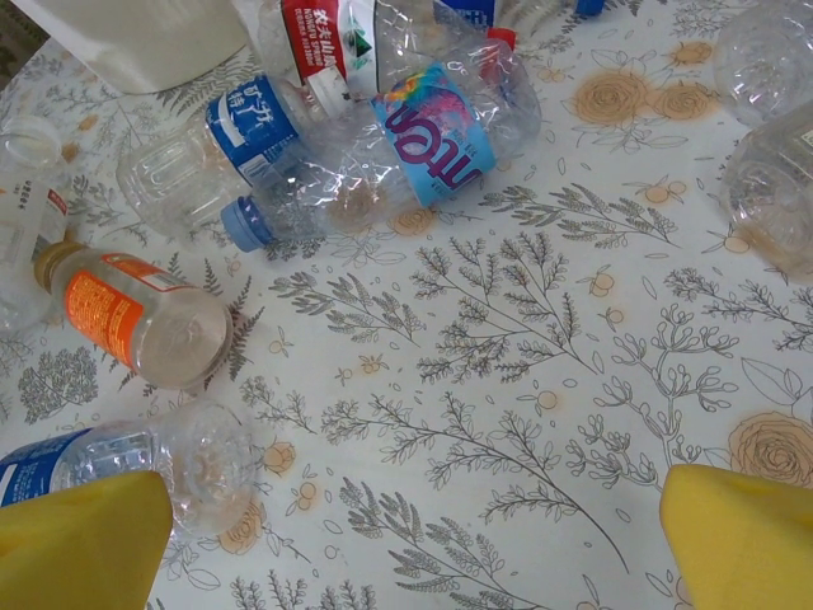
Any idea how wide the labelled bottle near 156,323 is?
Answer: 2.2 inches
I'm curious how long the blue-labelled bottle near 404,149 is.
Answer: 7.6 inches
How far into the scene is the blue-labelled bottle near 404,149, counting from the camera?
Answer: 10.6 inches
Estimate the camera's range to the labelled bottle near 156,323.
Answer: 10.0 inches
